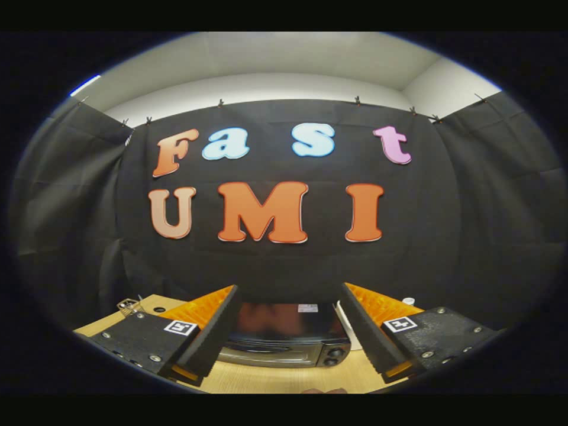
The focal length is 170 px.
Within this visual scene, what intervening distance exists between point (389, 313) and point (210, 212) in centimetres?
76.8

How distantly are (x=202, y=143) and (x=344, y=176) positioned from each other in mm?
719

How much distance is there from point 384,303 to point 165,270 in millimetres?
1039

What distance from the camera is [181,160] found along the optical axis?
2.356 ft

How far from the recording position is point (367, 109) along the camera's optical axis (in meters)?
0.667

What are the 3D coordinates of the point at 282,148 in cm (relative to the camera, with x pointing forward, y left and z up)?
(70.1, 0.4, 29.1)

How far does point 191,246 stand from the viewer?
2.389 feet

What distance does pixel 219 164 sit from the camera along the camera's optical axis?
71.2cm

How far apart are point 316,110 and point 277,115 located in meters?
0.200

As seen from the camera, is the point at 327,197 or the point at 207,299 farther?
the point at 327,197

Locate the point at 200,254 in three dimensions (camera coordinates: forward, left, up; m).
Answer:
(0.729, 0.413, -0.199)

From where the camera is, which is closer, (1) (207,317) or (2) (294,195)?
(1) (207,317)

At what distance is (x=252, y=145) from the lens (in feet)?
2.332

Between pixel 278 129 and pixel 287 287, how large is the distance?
0.746 m

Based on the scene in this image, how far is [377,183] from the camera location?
0.649 metres

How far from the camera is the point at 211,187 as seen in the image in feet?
2.344

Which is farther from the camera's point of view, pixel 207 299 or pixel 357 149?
pixel 357 149

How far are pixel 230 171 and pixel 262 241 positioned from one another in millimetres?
343

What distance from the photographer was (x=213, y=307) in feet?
0.322

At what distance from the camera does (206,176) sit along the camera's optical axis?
0.712 metres

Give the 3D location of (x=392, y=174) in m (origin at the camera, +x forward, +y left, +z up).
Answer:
(0.633, -0.523, 0.198)
